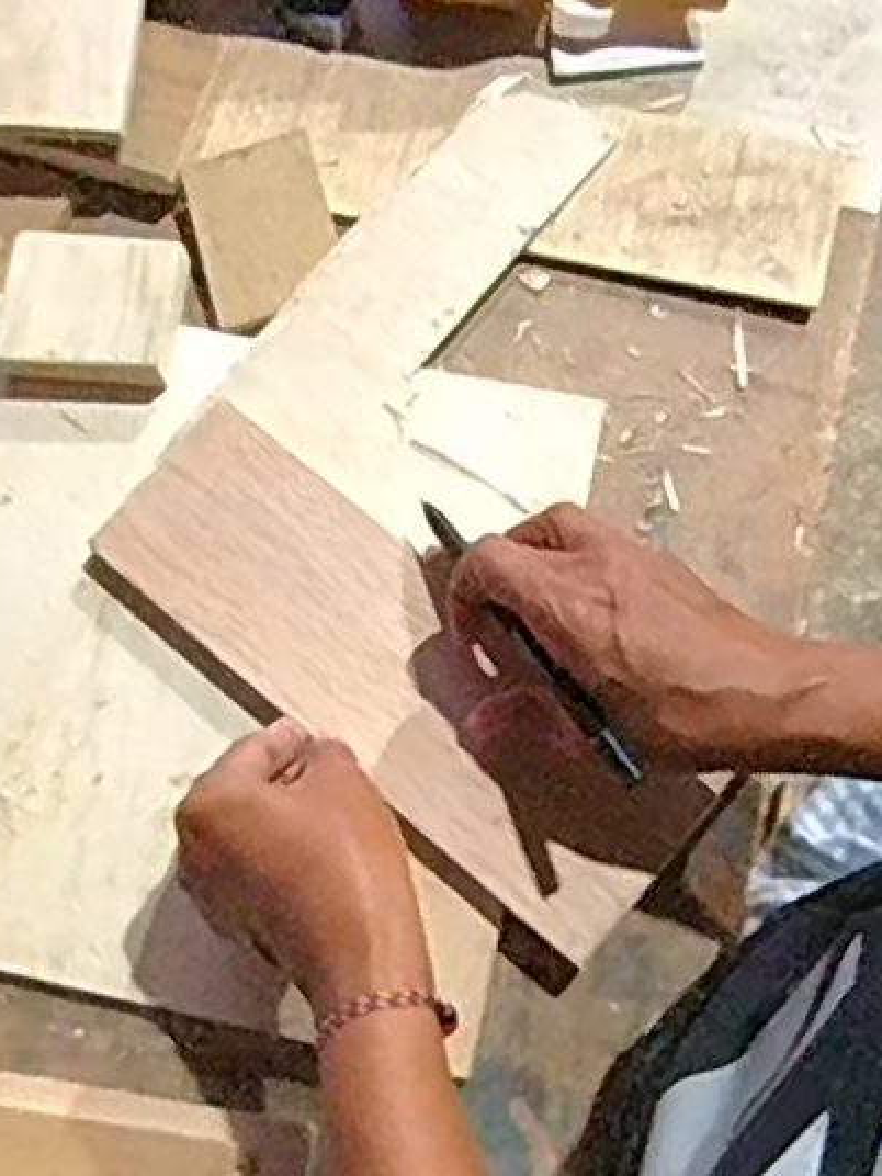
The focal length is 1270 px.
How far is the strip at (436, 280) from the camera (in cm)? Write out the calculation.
Edge pixels: (565, 101), (293, 451)
Actual span ≈ 18.0 cm
Apparent span = sqrt((565 - 293)^2 + (451 - 101)^2) = 443 px
Depth = focal length * actual span / apparent span = 1270 * 18.0 / 443 = 51.6 cm
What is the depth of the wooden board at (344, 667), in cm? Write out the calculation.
Edge pixels: (153, 467), (650, 888)
Actual span ≈ 24.2 cm
Apparent span = sqrt((650 - 153)^2 + (888 - 467)^2) = 651 px
Depth = focal length * actual span / apparent span = 1270 * 24.2 / 651 = 47.2 cm
